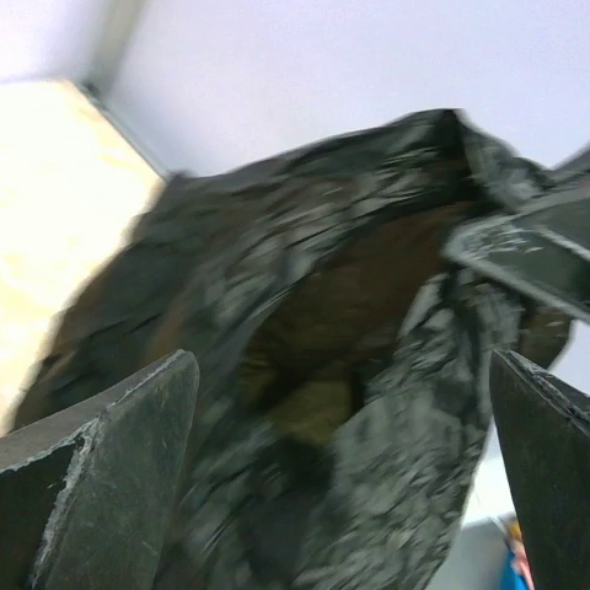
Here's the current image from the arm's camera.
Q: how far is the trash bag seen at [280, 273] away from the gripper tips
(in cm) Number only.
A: 5.2
